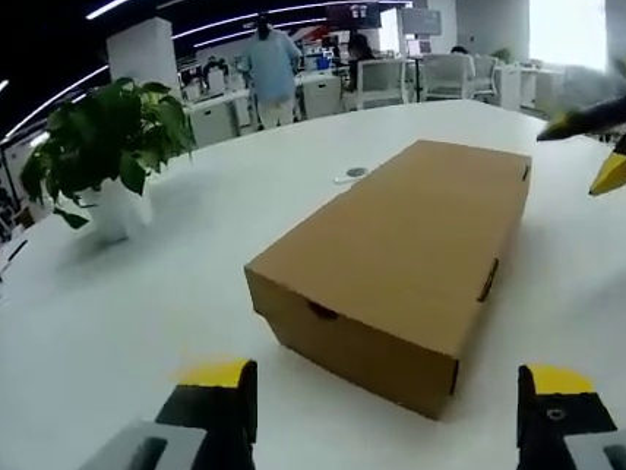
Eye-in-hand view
The depth of point (514, 6) exceeds that of point (398, 100) by 0.82 meters.
Point (556, 41) has a depth from the camera of 2.87 meters.
The camera's distance to point (579, 30) comes out to 2.41 meters.
The picture puts point (581, 416) at a depth of 0.05 meters.
Checking point (304, 382) against point (522, 125), the one with less depth is point (304, 382).
